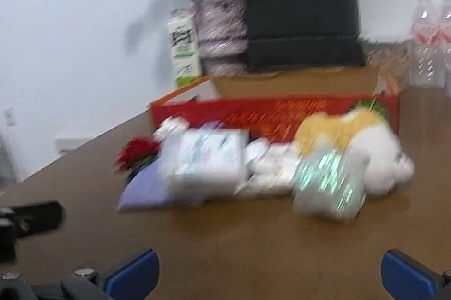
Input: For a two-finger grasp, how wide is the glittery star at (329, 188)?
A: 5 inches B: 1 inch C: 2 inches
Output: C
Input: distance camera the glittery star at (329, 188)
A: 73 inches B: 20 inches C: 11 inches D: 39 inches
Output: C
